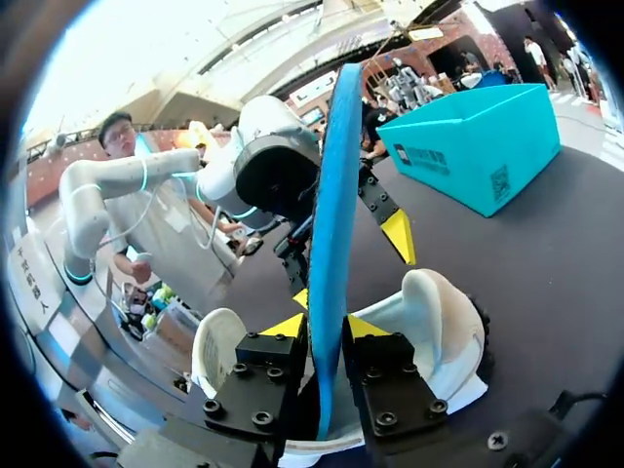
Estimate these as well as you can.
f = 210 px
<question>Is the surface at (403,178) located more distant from the camera compared to the surface at (189,112)?</question>
<answer>No.</answer>
<question>I need to know: is the surface at (334,219) over 1 in from the camera?</question>
<answer>Yes.</answer>
<question>Farther one, the surface at (294,338) or the surface at (175,176)?</question>
<answer>The surface at (175,176).</answer>
<question>What's the range from the camera to the surface at (298,330)?</question>
<answer>About 3.7 in.</answer>
<question>4 in: is the surface at (287,261) farther than that from the camera?</question>
<answer>Yes.</answer>
<question>how far between the surface at (294,338) and the surface at (175,176)</question>
<answer>About 26.3 in.</answer>
